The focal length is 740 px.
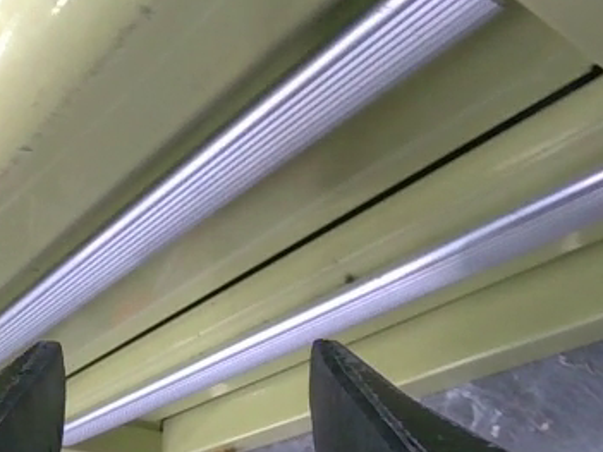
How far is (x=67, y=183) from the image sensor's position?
12.1 centimetres

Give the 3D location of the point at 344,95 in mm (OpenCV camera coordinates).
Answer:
(6, -20, 116)

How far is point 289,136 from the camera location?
4.85 inches

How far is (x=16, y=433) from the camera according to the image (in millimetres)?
100

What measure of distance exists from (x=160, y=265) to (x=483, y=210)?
79mm

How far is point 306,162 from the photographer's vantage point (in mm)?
156

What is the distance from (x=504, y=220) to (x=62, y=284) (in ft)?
0.314

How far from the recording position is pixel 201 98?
0.353 feet

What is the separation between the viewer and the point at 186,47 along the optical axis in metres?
0.097

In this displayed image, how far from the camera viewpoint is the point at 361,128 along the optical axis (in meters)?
0.148

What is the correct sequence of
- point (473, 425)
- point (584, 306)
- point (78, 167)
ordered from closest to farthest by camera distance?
point (78, 167) < point (584, 306) < point (473, 425)

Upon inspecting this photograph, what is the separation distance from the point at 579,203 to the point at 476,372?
0.305 feet

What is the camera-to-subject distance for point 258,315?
8.06 inches

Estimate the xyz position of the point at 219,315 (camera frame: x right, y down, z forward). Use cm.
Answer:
(-2.4, 2.6, 21.1)

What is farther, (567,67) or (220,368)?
(220,368)

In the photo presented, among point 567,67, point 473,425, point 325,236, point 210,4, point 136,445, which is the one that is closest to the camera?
point 210,4

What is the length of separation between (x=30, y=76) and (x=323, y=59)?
1.64 inches

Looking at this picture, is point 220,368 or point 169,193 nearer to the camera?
point 169,193

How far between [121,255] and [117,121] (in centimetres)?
5.1

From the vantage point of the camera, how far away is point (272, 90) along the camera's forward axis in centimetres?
11.7

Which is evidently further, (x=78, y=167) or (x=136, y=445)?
(x=136, y=445)

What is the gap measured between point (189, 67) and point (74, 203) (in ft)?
0.131

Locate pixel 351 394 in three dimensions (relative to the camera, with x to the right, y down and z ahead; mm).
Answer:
(7, 25, 112)
